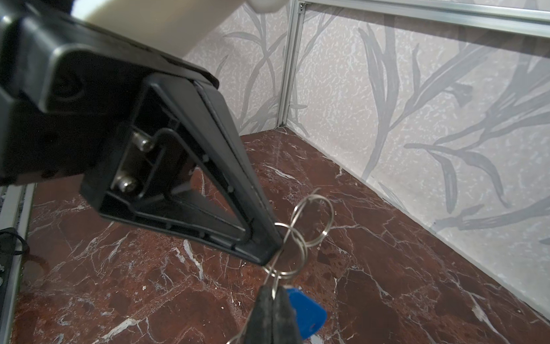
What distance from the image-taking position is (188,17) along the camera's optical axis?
0.09 m

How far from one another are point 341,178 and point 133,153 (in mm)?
602

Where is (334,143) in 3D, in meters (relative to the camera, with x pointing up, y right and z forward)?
(0.088, 0.193, 0.739)

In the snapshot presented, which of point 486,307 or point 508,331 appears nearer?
point 508,331

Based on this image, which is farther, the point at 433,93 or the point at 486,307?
the point at 433,93

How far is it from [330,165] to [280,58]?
0.39 metres

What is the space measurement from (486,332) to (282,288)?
0.48m

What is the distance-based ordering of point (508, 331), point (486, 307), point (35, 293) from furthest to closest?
point (486, 307) > point (508, 331) > point (35, 293)

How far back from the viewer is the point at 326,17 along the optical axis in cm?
64.9

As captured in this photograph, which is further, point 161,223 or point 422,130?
point 422,130

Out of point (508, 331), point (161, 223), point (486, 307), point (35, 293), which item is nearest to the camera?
point (161, 223)

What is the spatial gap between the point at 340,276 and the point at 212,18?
0.41 m

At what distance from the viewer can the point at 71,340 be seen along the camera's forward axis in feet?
0.92

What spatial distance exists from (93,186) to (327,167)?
2.050 ft

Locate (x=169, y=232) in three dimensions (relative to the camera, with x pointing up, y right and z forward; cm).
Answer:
(-2.5, -4.7, 9.8)

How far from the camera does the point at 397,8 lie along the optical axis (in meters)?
0.47

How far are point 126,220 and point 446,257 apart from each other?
1.901ft

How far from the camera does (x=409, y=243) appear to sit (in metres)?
0.49

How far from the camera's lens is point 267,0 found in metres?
0.09

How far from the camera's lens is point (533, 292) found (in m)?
0.44

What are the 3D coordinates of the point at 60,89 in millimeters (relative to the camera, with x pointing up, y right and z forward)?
(21, -58, 59)

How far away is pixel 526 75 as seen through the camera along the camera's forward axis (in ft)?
1.26

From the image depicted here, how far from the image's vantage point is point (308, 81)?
0.76 meters
